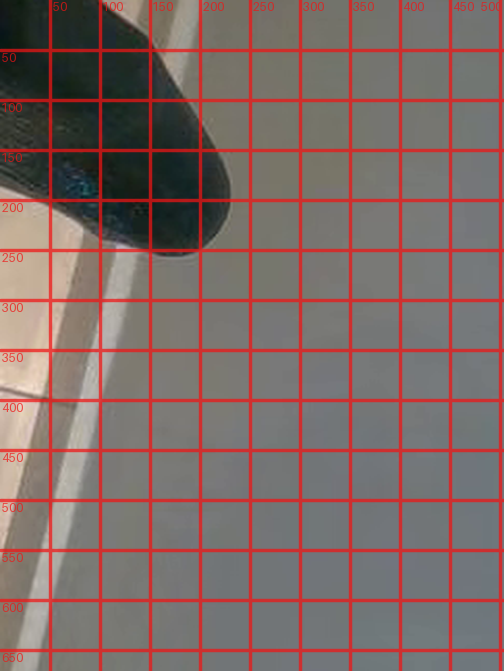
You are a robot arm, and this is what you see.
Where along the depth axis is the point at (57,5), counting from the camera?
0.067 metres
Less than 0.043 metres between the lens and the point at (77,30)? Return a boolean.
false
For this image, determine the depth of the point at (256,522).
0.413 metres
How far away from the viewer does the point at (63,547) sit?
0.628 metres
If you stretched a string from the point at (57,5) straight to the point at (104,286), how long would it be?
0.596 metres
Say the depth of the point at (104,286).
0.655 metres
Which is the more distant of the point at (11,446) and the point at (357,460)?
the point at (11,446)
